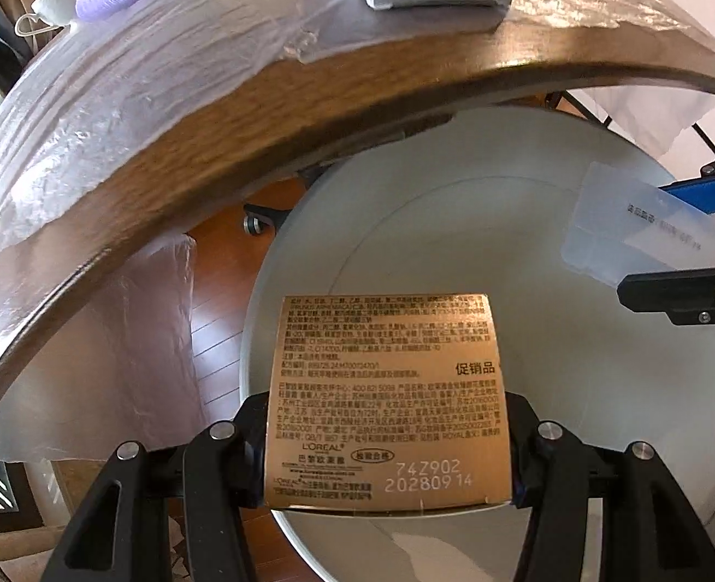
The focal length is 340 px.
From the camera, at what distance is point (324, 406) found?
0.074m

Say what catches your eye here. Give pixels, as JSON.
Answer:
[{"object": "round white plastic bin", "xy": [632, 367]}]

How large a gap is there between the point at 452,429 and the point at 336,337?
0.117 feet

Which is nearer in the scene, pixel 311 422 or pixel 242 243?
pixel 311 422

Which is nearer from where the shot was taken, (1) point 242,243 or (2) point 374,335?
(2) point 374,335

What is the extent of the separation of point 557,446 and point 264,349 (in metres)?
0.103

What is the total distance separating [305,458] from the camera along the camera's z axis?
67mm

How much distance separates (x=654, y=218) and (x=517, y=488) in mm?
163

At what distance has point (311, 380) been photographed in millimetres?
77

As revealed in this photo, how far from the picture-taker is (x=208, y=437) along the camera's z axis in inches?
2.79

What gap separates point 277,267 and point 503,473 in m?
0.114

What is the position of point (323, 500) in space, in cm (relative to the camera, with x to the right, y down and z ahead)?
(-0.8, 4.5, 6.2)

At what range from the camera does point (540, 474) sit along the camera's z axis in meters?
0.059

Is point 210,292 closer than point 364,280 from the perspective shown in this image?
No

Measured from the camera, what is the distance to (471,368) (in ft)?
0.252

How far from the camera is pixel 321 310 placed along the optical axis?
3.44 inches

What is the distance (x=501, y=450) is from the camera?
0.065 metres

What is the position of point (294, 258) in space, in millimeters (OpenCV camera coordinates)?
(-27, -14, 143)
